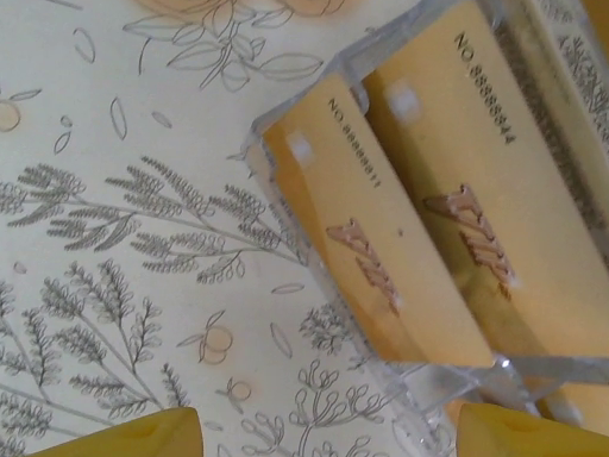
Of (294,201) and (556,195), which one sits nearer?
(556,195)

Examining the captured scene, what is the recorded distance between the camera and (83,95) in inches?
6.06

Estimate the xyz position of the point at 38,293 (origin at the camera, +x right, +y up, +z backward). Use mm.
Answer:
(-88, -22, -156)

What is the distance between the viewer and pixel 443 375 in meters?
0.168

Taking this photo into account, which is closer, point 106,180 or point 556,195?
point 556,195

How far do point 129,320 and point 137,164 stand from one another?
5.2 centimetres

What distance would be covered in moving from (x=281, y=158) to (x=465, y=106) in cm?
6.0

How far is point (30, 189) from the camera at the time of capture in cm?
15.4

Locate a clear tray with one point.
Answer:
(440, 387)

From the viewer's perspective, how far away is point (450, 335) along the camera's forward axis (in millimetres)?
123

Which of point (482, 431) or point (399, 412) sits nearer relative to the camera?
point (482, 431)

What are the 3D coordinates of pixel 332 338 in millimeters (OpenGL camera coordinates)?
(10, -39, -164)

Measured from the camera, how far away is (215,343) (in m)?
0.161

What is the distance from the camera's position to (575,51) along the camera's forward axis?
16.5cm

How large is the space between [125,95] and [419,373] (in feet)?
0.458

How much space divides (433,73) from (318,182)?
0.147ft

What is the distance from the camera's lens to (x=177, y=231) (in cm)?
15.8

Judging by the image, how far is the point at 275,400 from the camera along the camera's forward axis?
6.45 inches
